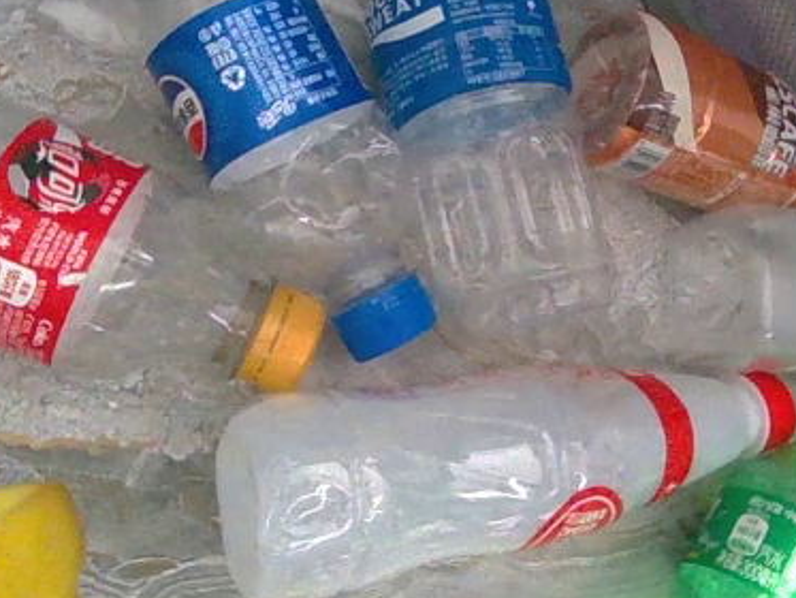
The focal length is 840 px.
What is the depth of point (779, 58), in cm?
31.3
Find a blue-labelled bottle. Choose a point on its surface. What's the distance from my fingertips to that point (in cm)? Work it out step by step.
Where the fingertips would meet: pixel (472, 528), depth: about 9.3 cm
Blue-labelled bottle: pixel (496, 184), depth: about 25.7 cm
Forward = object depth - fingertip depth = 25.7 - 9.3 = 16.4 cm
Right of the fingertips: about 1.0 cm
Down from the fingertips: about -4.4 cm
Total distance = sqrt(forward^2 + right^2 + down^2) = sqrt(16.4^2 + 1.0^2 + (-4.4)^2) = 17.0 cm
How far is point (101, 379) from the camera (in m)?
0.255
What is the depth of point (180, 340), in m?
0.236
